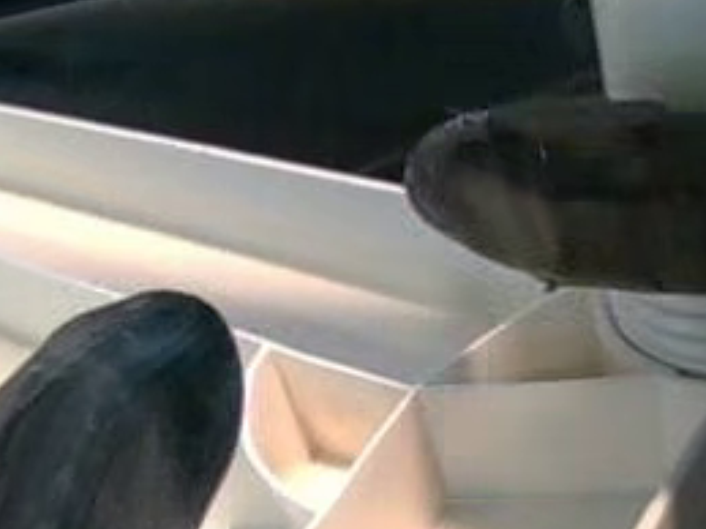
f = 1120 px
Pixel x=353, y=325 vs pixel x=579, y=113: is the first one nearer the camera? Format: JSON
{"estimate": false}

Pixel x=426, y=325 vs pixel x=353, y=516: is the first one nearer the camera? Format: JSON
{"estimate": false}

Estimate the real-world distance between pixel x=320, y=364 and pixel x=353, y=325. Answer in cm. A rough figure will do. Format: JSON
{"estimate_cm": 3}

Depth reading at pixel x=459, y=451, in cm? A rough figure will do. Format: JSON
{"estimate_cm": 18}

How far apart are pixel x=426, y=325 and pixel x=579, y=113 in real space, point to point, in cm? A rough figure will do. Format: JSON
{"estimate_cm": 8}

So how far away from us is pixel x=320, y=372 in this picture, in cm? A rough figure will do. Format: JSON
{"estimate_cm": 20}

Measure the straight-line distance from pixel x=459, y=451 to pixel x=320, y=372. Answer in cm. A rough figure will do. Format: JSON
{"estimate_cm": 3}

Where along the depth axis is pixel x=320, y=364, counting from the camera, in cm? A rough figure will do. Format: JSON
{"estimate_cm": 20}

